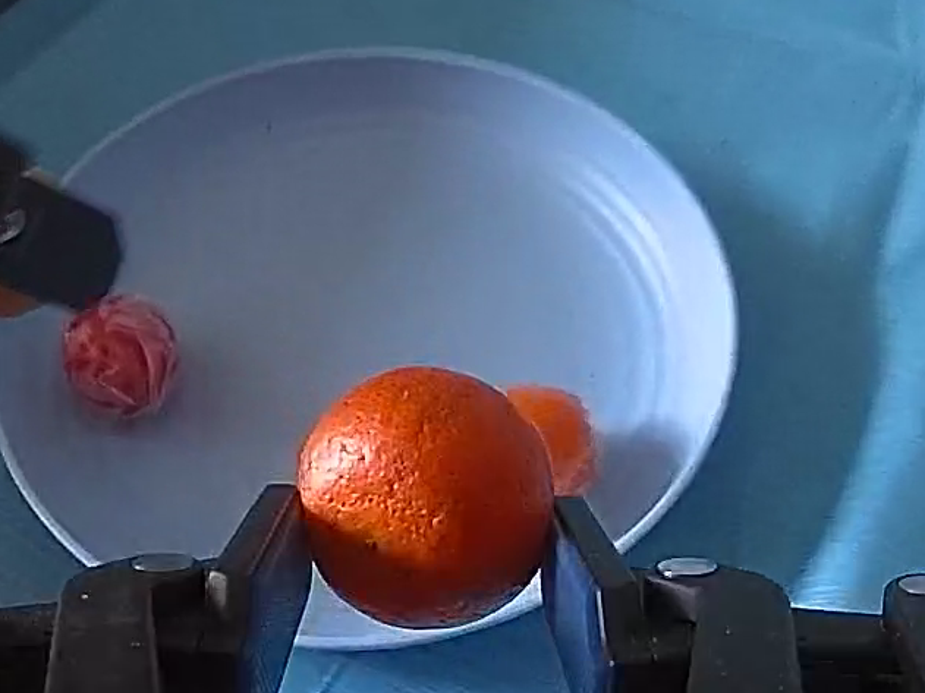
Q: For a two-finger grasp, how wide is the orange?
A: roughly 1.2 in
